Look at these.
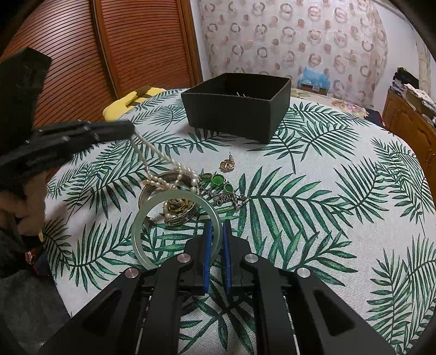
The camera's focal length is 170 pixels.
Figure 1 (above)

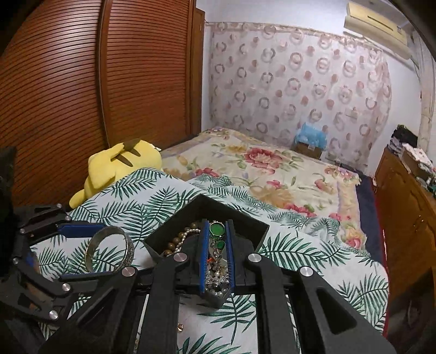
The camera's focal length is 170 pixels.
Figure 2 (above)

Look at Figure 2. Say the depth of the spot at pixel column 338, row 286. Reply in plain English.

Roughly 17.9 cm from the viewpoint.

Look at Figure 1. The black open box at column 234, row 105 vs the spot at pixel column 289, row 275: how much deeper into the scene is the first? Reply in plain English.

It's 11.1 cm deeper.

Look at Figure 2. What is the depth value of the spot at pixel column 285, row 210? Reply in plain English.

Roughly 70.8 cm from the viewpoint.

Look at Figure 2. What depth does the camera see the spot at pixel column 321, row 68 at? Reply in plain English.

Depth: 123.4 cm.

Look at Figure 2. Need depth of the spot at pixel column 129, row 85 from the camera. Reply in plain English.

It's 73.1 cm away.

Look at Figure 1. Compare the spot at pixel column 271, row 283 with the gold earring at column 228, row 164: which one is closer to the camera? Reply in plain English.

That's the spot at pixel column 271, row 283.

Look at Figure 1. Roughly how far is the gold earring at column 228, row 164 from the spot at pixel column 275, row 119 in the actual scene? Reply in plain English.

Close to 8.6 cm.

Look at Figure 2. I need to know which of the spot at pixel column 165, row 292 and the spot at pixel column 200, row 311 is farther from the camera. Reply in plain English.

I think the spot at pixel column 200, row 311.

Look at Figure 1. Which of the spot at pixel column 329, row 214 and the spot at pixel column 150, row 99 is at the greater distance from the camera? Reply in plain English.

My answer is the spot at pixel column 150, row 99.

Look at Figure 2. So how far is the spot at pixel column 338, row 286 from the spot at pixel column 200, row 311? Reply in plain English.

approx 22.0 cm

